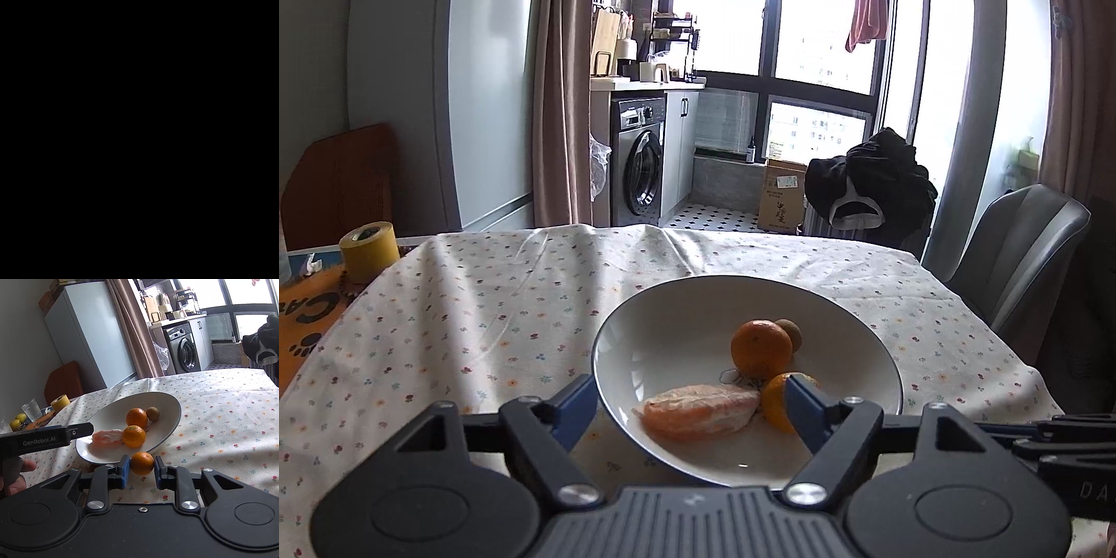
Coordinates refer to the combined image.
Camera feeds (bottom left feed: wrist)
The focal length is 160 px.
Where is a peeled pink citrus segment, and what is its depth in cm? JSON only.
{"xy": [107, 437], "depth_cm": 28.6}
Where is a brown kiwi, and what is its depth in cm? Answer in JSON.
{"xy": [152, 413], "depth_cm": 30.3}
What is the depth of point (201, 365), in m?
2.12
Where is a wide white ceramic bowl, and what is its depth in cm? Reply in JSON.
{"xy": [172, 401], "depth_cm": 29.7}
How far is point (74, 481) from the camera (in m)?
0.07
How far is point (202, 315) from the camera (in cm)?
197.9
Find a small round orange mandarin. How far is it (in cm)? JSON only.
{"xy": [142, 463], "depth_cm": 12.6}
